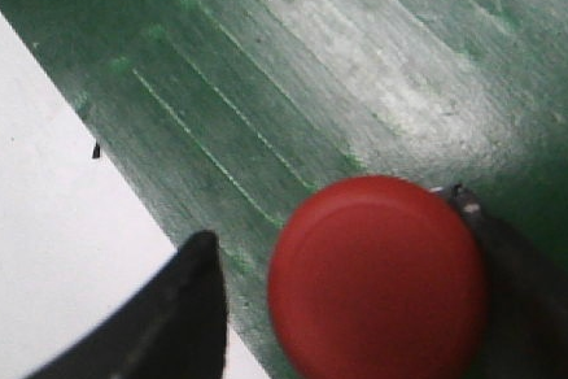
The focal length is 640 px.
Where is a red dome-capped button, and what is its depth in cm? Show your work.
Pixel: (379, 291)
Edge pixels: (269, 293), (485, 293)
Size in the image = 485 - 269 = 216 px
Real size ≈ 3.9 cm
Depth = focal length * real size / size in the image = 640 * 3.9 / 216 = 11.6 cm
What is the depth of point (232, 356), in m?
0.26
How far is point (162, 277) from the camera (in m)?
0.09
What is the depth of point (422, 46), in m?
0.19
